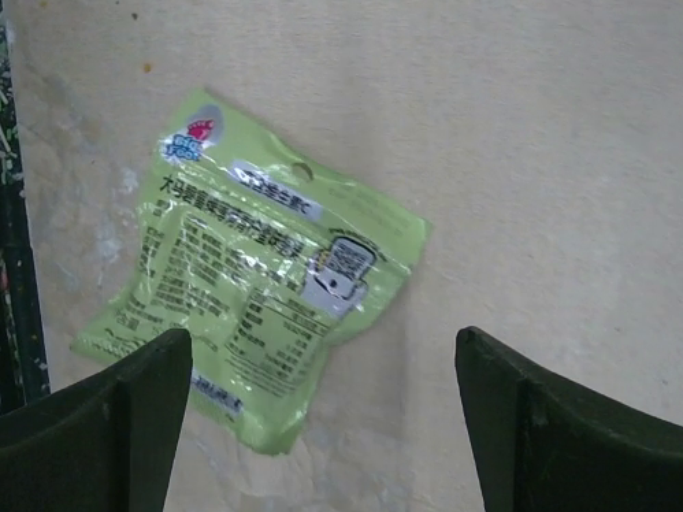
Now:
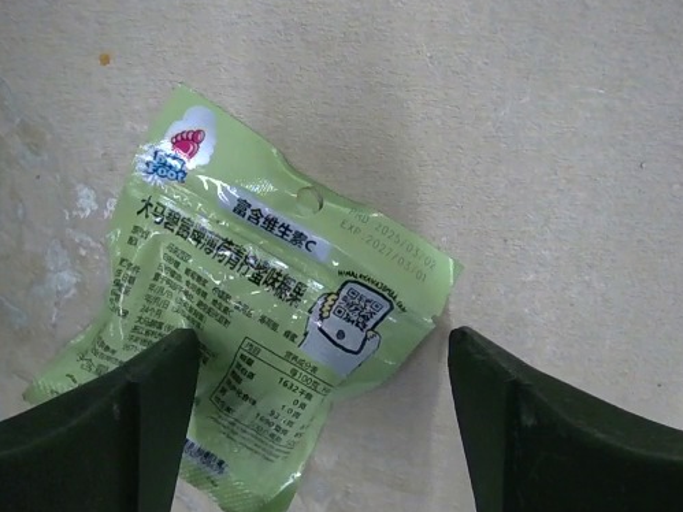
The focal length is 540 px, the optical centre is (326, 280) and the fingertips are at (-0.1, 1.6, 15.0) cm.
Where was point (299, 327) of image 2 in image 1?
[298, 278]
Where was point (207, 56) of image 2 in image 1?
[224, 62]
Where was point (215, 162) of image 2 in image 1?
[223, 143]
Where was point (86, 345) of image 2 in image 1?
[121, 303]
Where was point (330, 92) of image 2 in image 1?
[319, 85]
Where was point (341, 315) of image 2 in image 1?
[333, 267]
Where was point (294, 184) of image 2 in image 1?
[289, 160]
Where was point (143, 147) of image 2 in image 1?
[165, 133]
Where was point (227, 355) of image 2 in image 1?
[238, 306]
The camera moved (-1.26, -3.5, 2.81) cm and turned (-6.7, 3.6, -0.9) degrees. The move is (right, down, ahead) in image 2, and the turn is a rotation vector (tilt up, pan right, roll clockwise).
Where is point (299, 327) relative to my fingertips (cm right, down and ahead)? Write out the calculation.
Same point in image 1: (298, 278)
Lens distortion: small
With the camera's turn undone = (298, 278) rotated by (6.7, -3.6, 0.9) degrees = (264, 214)
Disparity in y = 214 - 327 = -113 px
Pixels from centre = 214 - 280 = -66 px
Depth = (focal length * move down - pixels from centre * move ahead) / disparity = (540 * (-3.5) - (-66) * 2.81) / (-113) = (-1890 - (-185.46)) / (-113) = -1704.54 / (-113) = 15.1 cm
Right of the camera = (x - centre x) * depth / focal length = (299 - 326) * 15.1 / 540 = -0.8 cm
Down from the camera = (y - centre y) * depth / focal length = (327 - 280) * 15.1 / 540 = 1.3 cm
From the fingertips = (right, down, depth) - fingertips = (-0.8, 1.3, 15.1) - (-0.1, 1.6, 15.0) = (-0.7, -0.3, 0.1) cm
Between the fingers? yes
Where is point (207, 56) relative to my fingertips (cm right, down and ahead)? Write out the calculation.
Same point in image 1: (224, 62)
Lens distortion: small
With the camera's turn undone = (224, 62) rotated by (6.7, -3.6, 0.9) degrees = (186, -21)
Disparity in y = -21 - 56 = -77 px
Pixels from centre = -21 - 280 = -301 px
Depth = (focal length * move down - pixels from centre * move ahead) / disparity = (540 * (-3.5) - (-301) * 2.81) / (-77) = (-1890 - (-845.81)) / (-77) = -1044.19 / (-77) = 13.6 cm
Right of the camera = (x - centre x) * depth / focal length = (207 - 326) * 13.6 / 540 = -3.0 cm
Down from the camera = (y - centre y) * depth / focal length = (56 - 280) * 13.6 / 540 = -5.6 cm
From the fingertips = (right, down, depth) - fingertips = (-3.0, -5.6, 13.6) - (-0.1, 1.6, 15.0) = (-2.9, -7.2, -1.4) cm
Between the fingers? no
